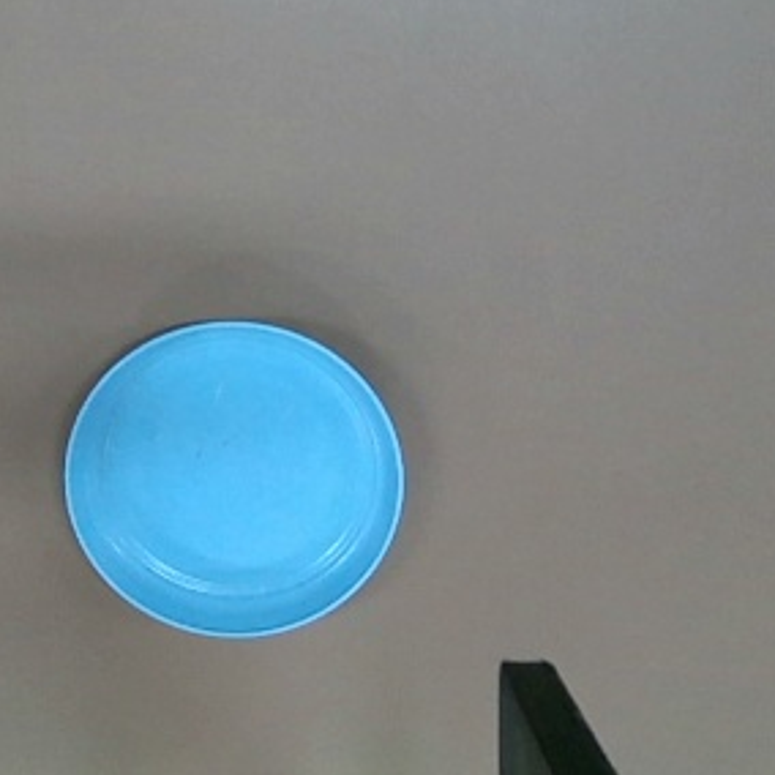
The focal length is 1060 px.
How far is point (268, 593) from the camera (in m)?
0.646
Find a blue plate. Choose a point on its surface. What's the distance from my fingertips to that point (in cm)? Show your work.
Where the fingertips would meet: at (187, 683), depth ≈ 16.4 cm
Blue plate: at (236, 481), depth ≈ 63.5 cm
Ahead = object depth - fingertip depth = 63.5 - 16.4 = 47.1 cm
Right of the fingertips ≈ -0.2 cm
Down from the fingertips ≈ 5.0 cm
Total distance = √(ahead² + right² + down²) = √(47.1² + (-0.2)² + 5.0²) = 47.4 cm
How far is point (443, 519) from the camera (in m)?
0.643
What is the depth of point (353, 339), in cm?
62.1
